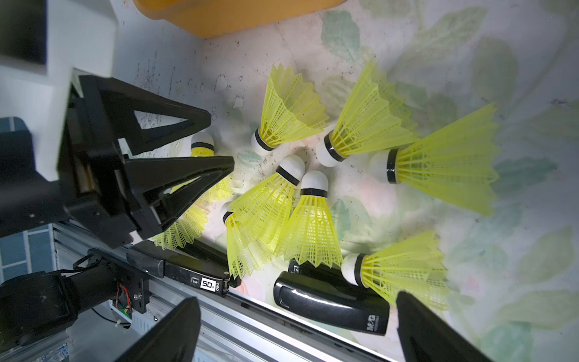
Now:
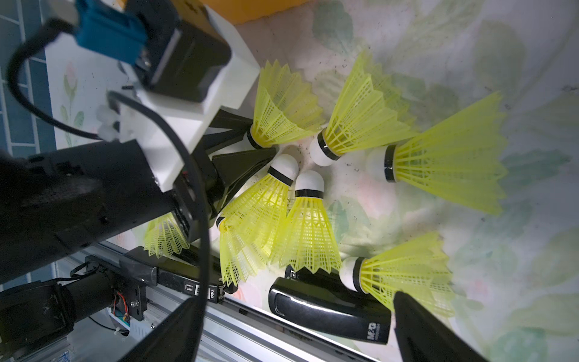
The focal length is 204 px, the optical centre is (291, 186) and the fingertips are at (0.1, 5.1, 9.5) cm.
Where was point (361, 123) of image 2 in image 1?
[367, 128]
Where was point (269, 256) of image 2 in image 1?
[274, 251]
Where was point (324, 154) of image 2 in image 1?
[330, 156]
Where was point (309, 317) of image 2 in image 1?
[312, 309]
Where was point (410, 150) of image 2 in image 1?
[411, 154]
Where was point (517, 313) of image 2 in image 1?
[506, 308]
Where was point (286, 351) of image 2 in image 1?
[287, 343]
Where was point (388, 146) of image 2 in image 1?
[390, 150]
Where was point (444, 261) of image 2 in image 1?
[439, 259]
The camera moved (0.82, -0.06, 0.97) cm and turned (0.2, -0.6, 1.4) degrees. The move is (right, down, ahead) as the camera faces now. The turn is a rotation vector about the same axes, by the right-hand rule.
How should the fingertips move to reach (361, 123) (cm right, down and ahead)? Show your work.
Same point in image 1: (367, 128)
Lens distortion: small
With the camera's turn undone = (367, 128) rotated by (-0.2, 0.6, -1.4) degrees = (368, 127)
Disparity in x = 368 - 361 = 7 px, too small to triangulate
Estimated depth: about 14.8 cm
Right of the camera: about 5.1 cm
Down from the camera: about -4.3 cm
Offset = (right, down, depth) - fingertips = (5.1, -4.3, 14.8) - (0.1, 5.1, 9.5) = (5.0, -9.4, 5.3) cm
Between the fingers? no
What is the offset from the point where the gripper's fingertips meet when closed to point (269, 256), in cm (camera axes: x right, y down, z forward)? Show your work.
Same point in image 1: (274, 251)
Lens distortion: small
With the camera's turn undone = (274, 251) rotated by (-0.2, 0.6, -1.4) degrees = (278, 252)
Disparity in x = 278 - 269 = 9 px, too small to triangulate
Estimated depth: about 18.8 cm
Right of the camera: about -2.0 cm
Down from the camera: about 6.0 cm
Offset = (right, down, depth) - fingertips = (-2.0, 6.0, 18.8) - (0.1, 5.1, 9.5) = (-2.1, 0.9, 9.3) cm
Between the fingers? no
